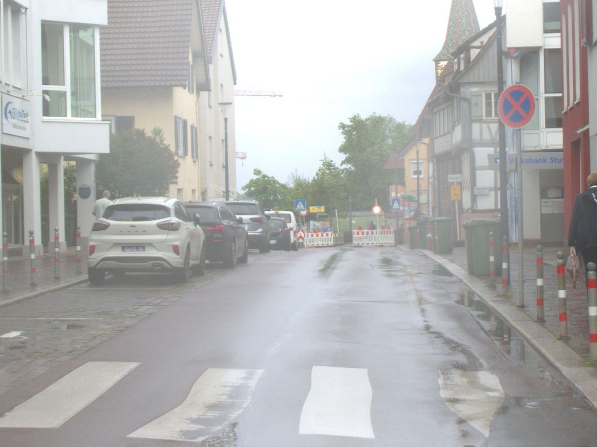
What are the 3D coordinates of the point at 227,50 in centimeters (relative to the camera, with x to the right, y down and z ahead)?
(-354, -857, 7061)

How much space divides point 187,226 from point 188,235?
0.55ft

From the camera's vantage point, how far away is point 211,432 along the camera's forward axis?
927cm

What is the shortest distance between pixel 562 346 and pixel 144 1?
152ft

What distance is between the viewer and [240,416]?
10.0m

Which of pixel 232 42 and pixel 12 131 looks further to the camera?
pixel 232 42

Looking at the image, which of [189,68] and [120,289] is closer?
[120,289]

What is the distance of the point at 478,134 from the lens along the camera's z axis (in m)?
58.3

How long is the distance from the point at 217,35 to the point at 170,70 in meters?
7.09

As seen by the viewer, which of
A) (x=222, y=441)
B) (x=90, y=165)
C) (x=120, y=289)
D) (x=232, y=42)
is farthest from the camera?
(x=232, y=42)

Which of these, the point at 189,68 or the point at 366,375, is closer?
the point at 366,375

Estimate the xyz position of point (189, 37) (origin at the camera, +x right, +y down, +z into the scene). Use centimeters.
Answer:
(-437, -744, 5689)

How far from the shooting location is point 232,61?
71.2 meters

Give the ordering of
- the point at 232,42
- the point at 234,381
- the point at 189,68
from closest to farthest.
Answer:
the point at 234,381 → the point at 189,68 → the point at 232,42

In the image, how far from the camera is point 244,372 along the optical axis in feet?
41.5

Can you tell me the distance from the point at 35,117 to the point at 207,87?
26.6m

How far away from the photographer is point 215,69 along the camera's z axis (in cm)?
6349

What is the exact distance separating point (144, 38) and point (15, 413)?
4800cm

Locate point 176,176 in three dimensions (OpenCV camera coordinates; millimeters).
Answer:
(-4088, -1566, 47586)

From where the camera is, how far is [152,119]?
55951 mm

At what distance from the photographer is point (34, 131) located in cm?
3678

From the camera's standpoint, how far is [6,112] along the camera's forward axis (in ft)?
112

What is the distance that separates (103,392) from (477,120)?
48.5m
